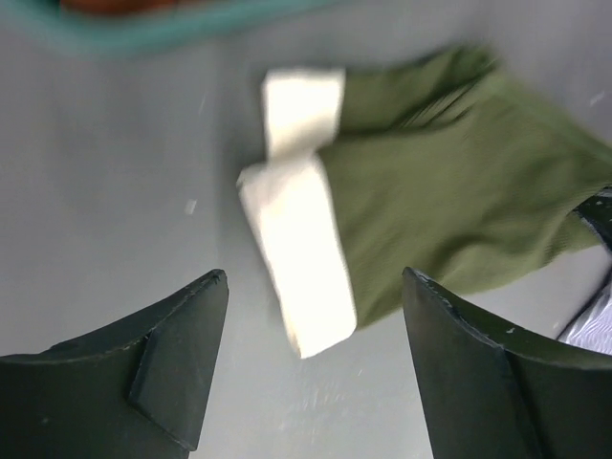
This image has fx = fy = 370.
Suppose the cloth at column 445, row 172 gets flicked horizontally so it crosses the whole picture before leaving. Does it go right or left? left
If I push the cloth at column 445, row 172 from its right side, will it move away from the centre or toward the centre of the photo? toward the centre
